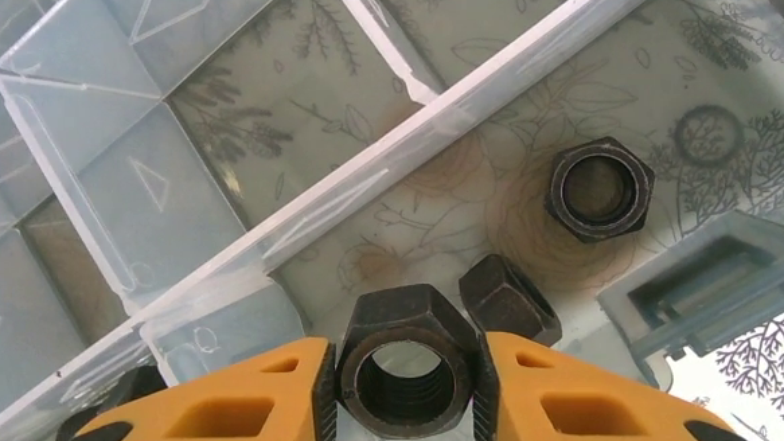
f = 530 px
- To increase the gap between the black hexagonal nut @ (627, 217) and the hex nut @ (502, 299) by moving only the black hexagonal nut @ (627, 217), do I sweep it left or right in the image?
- Right
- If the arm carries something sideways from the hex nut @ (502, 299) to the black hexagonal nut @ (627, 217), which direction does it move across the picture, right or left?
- Right
